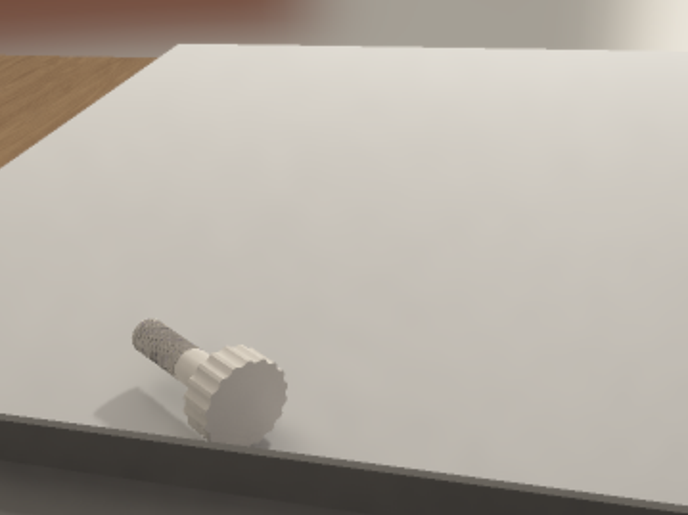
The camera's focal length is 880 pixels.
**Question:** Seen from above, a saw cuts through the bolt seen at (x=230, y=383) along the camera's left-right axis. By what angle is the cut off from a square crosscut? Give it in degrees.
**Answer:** 41

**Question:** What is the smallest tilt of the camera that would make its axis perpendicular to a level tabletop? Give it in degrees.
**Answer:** 65

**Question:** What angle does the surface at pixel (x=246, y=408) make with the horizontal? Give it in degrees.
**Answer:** 90

